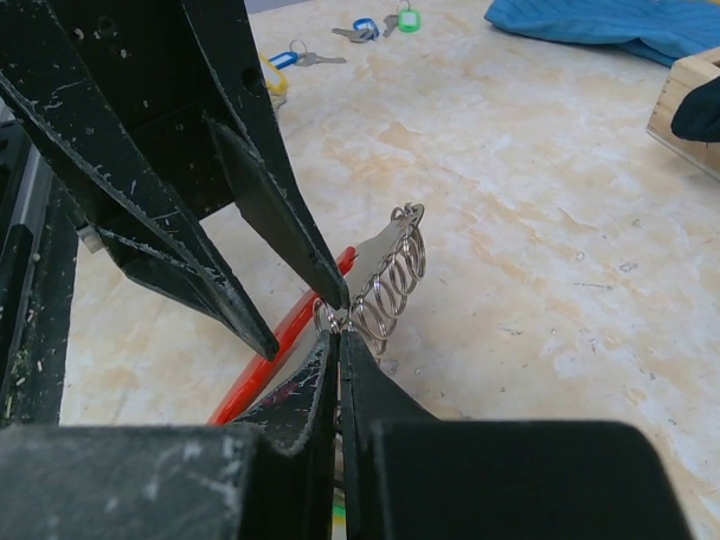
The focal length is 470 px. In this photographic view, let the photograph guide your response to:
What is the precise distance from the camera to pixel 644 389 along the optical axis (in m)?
0.21

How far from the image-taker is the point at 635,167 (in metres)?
0.31

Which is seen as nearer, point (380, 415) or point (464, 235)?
point (380, 415)

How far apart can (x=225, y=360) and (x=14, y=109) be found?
5.77 inches

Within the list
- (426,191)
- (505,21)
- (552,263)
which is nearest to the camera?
(552,263)

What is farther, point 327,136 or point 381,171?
point 327,136

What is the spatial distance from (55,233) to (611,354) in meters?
0.38

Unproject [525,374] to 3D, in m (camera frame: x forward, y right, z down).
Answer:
(0.220, 0.078, 0.050)

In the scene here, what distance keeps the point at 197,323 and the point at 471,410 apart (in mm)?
153

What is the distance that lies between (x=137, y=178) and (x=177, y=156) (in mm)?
42

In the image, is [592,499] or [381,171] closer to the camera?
[592,499]

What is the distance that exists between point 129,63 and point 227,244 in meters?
0.16

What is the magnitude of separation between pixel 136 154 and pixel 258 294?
0.467 ft

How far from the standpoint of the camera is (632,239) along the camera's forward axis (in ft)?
0.88

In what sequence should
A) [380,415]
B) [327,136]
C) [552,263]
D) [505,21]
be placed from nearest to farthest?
[380,415], [552,263], [327,136], [505,21]

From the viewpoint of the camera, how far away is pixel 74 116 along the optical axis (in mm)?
124

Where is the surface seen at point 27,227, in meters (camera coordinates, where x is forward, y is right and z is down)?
(0.335, -0.244, -0.031)

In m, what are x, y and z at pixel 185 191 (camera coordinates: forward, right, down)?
(0.183, -0.069, -0.031)

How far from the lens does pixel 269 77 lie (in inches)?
16.43

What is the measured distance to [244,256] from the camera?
0.949ft

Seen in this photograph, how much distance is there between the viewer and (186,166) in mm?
177

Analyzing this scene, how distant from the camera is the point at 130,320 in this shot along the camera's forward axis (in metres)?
0.26

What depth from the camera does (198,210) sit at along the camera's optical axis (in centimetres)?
19.2
